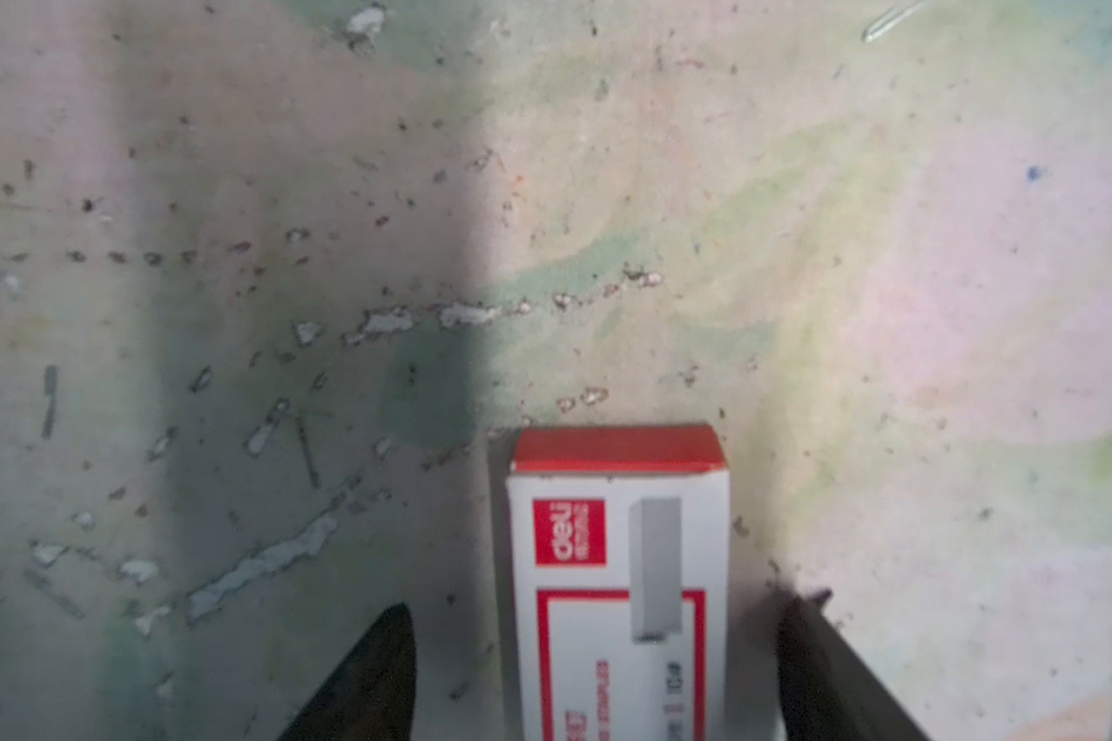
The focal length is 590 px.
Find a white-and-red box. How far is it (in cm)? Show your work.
Pixel: (615, 535)
Endpoints: (514, 594), (725, 594)
Apparent size = 725 − 514 = 211 px
True size ≈ 3.0 cm
Depth = focal length × true size ÷ apparent size = 590 × 3.0 ÷ 211 = 8.4 cm
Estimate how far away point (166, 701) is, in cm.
10.6
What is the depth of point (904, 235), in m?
0.086
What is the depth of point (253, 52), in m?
0.085
